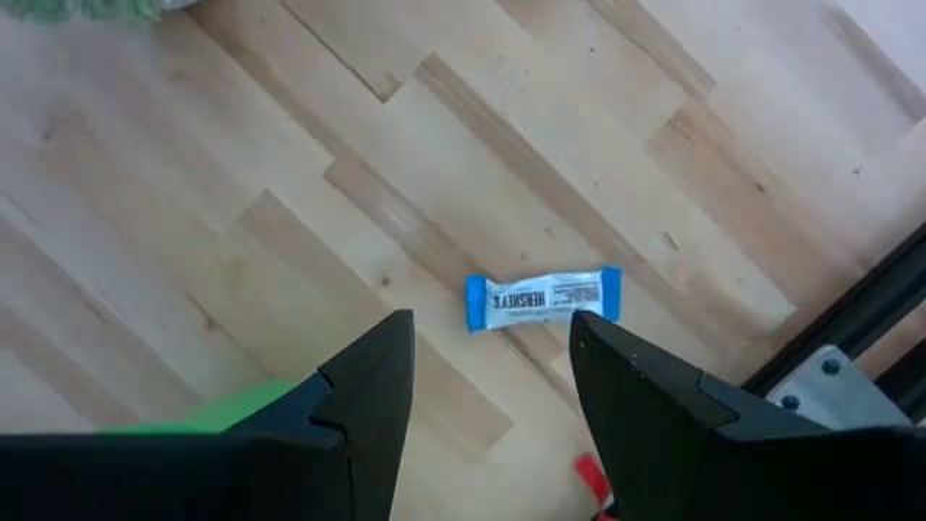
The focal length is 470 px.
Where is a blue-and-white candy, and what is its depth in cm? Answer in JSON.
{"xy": [543, 298], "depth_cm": 28.0}
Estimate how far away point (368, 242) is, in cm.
29.5
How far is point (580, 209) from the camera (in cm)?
28.6
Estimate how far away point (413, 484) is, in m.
0.312
